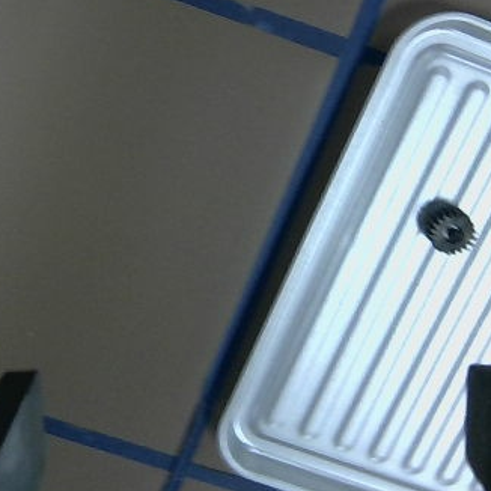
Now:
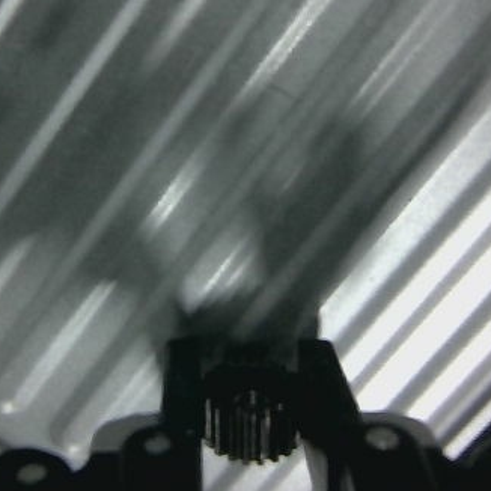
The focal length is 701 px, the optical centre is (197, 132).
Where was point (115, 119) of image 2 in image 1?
[411, 336]
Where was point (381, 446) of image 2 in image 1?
on the gripper
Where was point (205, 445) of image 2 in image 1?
on the gripper
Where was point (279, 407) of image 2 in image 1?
on the gripper
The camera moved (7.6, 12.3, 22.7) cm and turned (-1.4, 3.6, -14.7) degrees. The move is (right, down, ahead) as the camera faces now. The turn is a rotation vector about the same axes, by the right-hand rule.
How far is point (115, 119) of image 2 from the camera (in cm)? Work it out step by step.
Match in image 1: (411, 336)
Lens distortion: small
Without the rotation = (411, 336) rotated by (1.4, -3.6, 14.7) degrees = (308, 356)
Shift in y = 356 - 119 = 237 px
Pixels from centre = 356 - 132 = 224 px
Depth = (focal length * move down - pixels from centre * move ahead) / shift = (701 * 12.3 - 224 * 22.7) / 237 = (8622.3 - 5084.8) / 237 = 3537.5 / 237 = 14.9 cm
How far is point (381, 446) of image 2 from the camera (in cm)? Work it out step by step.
Match in image 1: it moves with the camera, so can't triangulate
Depth ~ 10.8 cm
